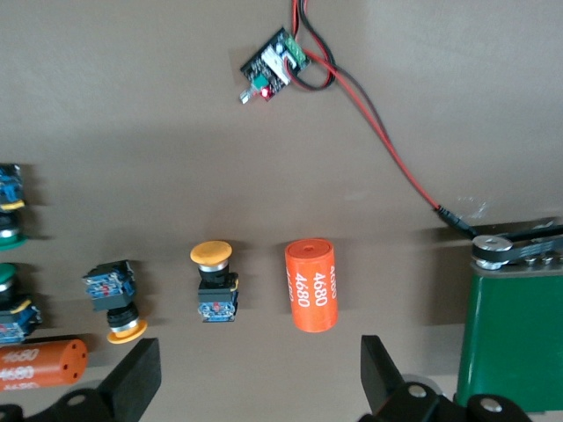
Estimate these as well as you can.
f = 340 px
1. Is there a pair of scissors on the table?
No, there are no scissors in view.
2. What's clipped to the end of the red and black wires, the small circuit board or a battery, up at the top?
The small circuit board
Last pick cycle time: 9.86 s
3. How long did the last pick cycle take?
The last pick cycle took 9.86 s.
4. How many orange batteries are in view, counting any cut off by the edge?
There are two orange batteries.
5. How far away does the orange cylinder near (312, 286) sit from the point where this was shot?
31.1 centimeters.
